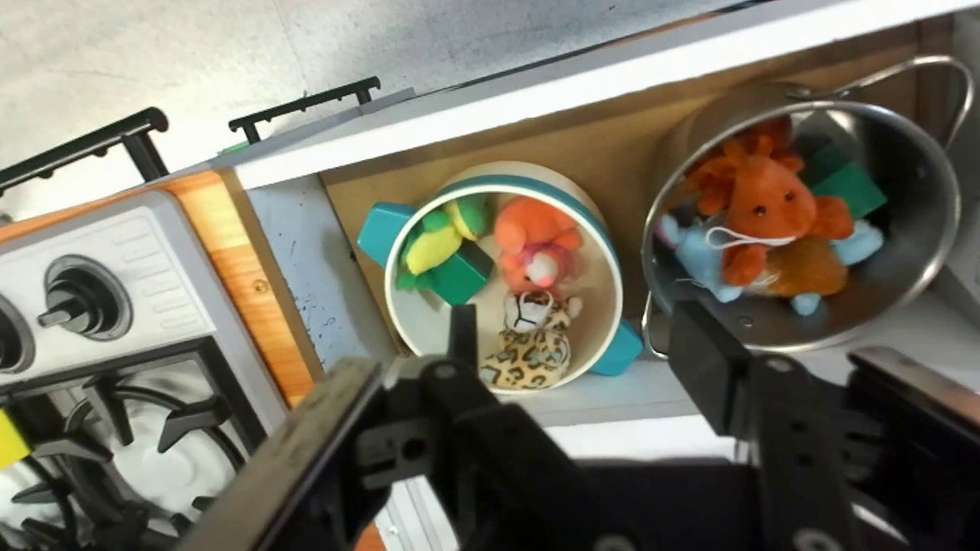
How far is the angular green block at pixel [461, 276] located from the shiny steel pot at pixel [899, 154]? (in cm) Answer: Approximately 22 cm.
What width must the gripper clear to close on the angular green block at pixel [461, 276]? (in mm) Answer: Around 26 mm, I'd say.
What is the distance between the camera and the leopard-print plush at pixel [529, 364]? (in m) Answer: I'd estimate 0.31 m.
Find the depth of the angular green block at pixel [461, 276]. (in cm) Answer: It's 33 cm away.
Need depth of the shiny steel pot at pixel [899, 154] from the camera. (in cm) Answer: Estimated at 26 cm.
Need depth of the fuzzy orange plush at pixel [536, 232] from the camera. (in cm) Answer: Roughly 30 cm.
